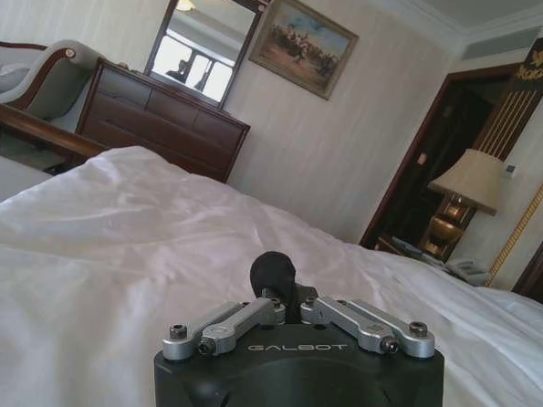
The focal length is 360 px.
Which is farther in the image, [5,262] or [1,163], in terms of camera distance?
[1,163]

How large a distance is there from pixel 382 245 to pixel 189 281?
1.99 metres

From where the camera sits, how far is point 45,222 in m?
0.49

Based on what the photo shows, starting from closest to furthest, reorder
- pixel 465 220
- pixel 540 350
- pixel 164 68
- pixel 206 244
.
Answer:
pixel 206 244, pixel 540 350, pixel 465 220, pixel 164 68

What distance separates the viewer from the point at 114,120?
2555 millimetres

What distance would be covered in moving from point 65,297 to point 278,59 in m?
3.06

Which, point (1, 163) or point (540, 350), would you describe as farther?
point (1, 163)

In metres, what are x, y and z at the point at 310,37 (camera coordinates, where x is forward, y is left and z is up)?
(3.104, -0.337, 1.417)

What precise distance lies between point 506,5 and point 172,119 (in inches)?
102.92

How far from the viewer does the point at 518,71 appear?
252.3cm

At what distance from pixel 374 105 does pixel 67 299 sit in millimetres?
3365

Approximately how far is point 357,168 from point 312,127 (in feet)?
1.96

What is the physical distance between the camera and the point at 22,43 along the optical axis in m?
2.66

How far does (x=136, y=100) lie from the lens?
2.56 m

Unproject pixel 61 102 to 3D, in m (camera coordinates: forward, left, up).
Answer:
(2.588, 1.519, 0.730)

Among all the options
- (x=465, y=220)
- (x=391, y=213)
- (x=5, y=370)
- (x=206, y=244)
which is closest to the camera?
(x=5, y=370)

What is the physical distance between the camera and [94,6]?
108.99 inches

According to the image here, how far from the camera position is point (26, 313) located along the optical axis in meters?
0.31

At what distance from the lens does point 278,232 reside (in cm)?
105.4

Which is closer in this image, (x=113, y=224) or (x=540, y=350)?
(x=113, y=224)

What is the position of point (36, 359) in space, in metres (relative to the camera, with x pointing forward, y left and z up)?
(0.276, 0.185, -0.122)

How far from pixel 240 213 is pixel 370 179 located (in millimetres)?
2717

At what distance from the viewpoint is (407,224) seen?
3.50 m
